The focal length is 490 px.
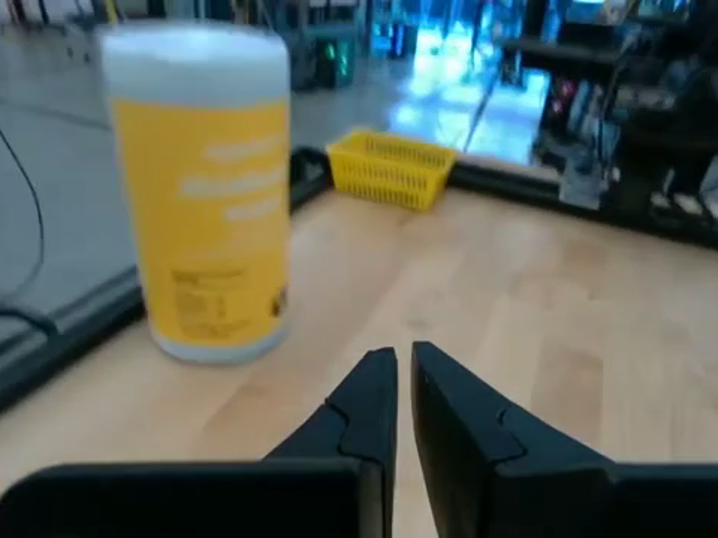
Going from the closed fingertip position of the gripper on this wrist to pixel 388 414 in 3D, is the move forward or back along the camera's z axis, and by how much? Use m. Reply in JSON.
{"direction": "back", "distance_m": 0.038}

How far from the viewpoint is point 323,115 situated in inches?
155.47

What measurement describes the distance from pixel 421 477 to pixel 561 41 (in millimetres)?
1056

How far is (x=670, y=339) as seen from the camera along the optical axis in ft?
1.383

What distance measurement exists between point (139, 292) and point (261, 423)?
0.162 m

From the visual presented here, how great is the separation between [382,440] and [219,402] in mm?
289

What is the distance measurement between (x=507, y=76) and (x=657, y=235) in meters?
0.709

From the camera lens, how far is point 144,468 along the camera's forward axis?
0.117 feet

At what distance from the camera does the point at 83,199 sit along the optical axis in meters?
2.478

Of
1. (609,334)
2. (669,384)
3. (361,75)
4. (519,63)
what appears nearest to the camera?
(669,384)

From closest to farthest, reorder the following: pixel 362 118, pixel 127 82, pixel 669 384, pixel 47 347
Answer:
pixel 127 82, pixel 47 347, pixel 669 384, pixel 362 118

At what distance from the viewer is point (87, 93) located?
13.659ft

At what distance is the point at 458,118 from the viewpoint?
407.0 centimetres

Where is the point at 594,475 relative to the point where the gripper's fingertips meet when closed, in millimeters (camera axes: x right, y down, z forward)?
(10, -3, -70)

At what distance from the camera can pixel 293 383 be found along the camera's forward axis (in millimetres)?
348

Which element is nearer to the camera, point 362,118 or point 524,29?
point 524,29

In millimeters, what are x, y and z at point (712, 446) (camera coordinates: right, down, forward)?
(240, 120, 326)

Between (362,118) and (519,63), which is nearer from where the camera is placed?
(519,63)

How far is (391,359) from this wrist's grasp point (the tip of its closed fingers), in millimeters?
13

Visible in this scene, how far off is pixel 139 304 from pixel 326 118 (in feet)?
12.091

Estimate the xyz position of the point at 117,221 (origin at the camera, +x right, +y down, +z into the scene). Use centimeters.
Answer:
(-115.6, -22.5, 229.9)

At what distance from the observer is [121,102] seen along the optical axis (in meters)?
0.260

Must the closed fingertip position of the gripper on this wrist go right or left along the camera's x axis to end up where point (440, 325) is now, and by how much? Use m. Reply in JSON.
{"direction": "right", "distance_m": 0.060}

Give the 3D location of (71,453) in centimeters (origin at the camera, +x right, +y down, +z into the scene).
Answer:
(-17.3, 11.1, 28.5)

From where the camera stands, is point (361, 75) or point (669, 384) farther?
point (361, 75)

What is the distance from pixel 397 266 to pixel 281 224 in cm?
18.7

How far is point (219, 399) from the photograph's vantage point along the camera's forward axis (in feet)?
1.080
